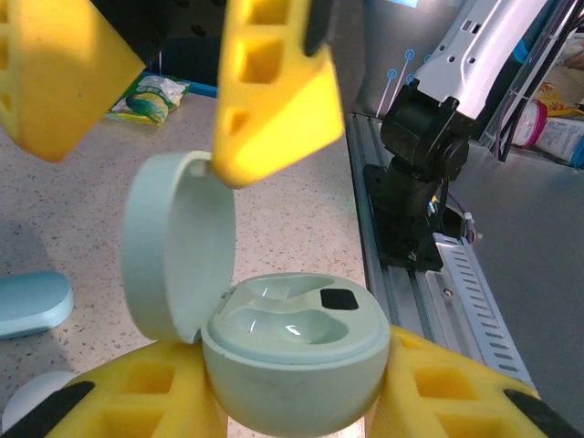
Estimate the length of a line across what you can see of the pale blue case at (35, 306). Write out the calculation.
Physical span: about 4.2 cm
Edge pixels: (30, 273), (39, 332)
Apparent span = sqrt((39 - 30)^2 + (332 - 273)^2) = 60 px
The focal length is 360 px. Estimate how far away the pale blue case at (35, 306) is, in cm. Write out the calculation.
Depth = focal length * physical span / apparent span = 360 * 4.2 / 60 = 25.2 cm
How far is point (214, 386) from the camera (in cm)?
6.6
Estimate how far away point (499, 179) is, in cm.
59.9
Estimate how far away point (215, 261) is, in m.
0.09
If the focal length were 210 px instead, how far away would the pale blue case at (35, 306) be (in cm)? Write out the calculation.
Depth = focal length * physical span / apparent span = 210 * 4.2 / 60 = 14.7 cm
